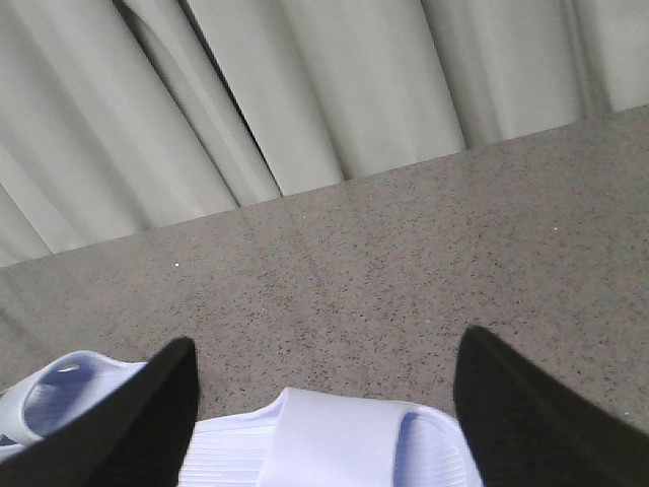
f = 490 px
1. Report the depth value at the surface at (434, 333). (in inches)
15.9
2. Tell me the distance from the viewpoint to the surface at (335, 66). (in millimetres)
630
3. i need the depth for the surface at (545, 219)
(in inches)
18.5
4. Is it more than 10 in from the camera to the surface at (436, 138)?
yes
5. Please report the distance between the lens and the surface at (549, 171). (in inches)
20.9
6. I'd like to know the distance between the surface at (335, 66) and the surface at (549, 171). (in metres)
0.286
